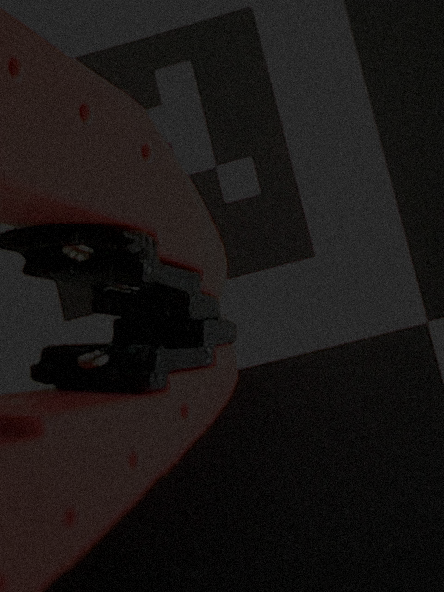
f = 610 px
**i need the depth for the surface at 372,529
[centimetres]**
about 8.4 cm

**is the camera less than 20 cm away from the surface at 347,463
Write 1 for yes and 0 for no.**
1

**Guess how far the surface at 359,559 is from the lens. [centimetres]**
about 8.3 cm

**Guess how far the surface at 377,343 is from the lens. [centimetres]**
about 8.4 cm

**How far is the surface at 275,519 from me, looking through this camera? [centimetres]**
about 8.5 cm

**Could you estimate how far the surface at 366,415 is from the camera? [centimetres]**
about 8.4 cm

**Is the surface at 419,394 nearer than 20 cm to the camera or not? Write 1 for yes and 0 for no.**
1

